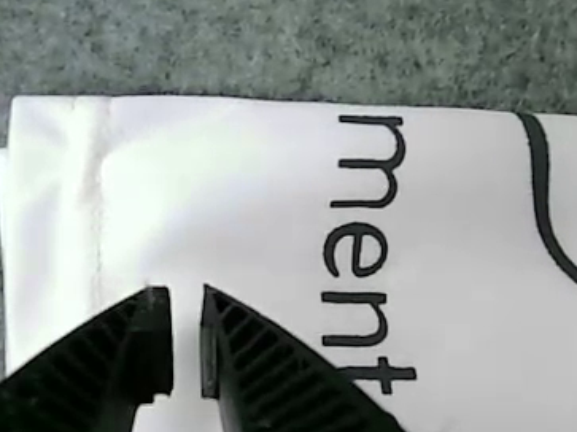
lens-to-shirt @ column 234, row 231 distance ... 0.15m
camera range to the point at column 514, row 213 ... 0.16m
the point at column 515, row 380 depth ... 0.16m
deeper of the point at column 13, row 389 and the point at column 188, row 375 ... The point at column 188, row 375
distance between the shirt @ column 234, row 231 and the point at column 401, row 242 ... 0.04m
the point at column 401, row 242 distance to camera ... 0.16m
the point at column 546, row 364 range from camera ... 0.16m
